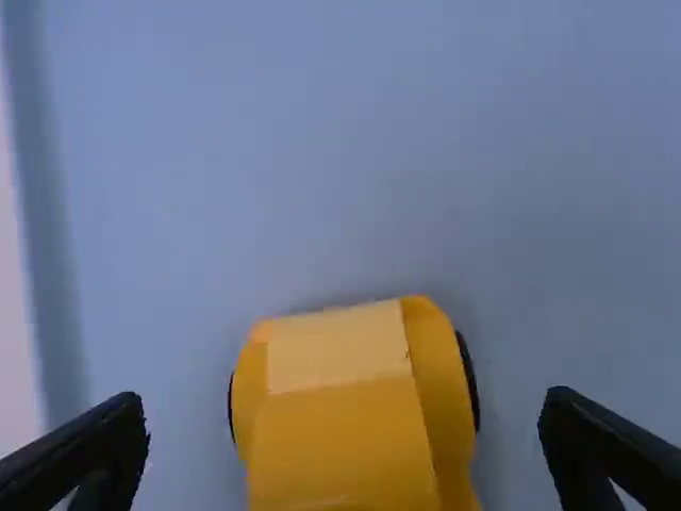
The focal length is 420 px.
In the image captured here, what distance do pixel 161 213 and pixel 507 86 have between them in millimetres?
121

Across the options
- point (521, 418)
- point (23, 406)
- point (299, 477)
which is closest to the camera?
point (299, 477)

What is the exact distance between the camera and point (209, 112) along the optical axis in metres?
0.142

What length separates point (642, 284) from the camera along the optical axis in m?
0.123

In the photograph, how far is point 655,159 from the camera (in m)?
0.126

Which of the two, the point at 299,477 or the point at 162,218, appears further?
the point at 162,218

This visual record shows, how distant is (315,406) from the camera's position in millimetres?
86

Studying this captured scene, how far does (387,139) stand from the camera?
13.5cm

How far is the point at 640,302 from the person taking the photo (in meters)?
0.123

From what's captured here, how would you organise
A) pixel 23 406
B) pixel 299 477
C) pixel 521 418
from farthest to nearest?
1. pixel 23 406
2. pixel 521 418
3. pixel 299 477

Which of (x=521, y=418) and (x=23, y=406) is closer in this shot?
(x=521, y=418)

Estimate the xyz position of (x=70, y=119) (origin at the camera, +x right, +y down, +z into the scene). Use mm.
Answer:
(-96, -50, 146)

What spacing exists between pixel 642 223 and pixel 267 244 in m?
0.115

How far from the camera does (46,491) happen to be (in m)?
0.065

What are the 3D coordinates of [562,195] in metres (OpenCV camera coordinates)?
(0.068, -0.020, 0.128)

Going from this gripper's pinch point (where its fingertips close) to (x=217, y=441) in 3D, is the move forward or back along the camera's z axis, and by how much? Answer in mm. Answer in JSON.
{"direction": "forward", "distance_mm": 37}

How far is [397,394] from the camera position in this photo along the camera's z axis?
3.39 inches

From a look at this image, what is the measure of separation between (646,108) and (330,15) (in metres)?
0.105

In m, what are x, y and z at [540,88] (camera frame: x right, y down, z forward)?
(0.063, -0.054, 0.131)

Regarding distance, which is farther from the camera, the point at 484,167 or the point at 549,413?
the point at 484,167

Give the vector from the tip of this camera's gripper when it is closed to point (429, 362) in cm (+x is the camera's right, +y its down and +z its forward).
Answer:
(2.0, -1.0, 0.5)

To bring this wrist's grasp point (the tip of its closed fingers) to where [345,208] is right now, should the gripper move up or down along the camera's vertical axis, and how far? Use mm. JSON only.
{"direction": "up", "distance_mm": 52}

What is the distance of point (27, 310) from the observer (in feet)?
0.486

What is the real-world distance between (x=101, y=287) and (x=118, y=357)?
0.024 metres

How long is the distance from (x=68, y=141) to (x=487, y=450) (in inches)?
6.79

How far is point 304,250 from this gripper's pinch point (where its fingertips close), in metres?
0.056
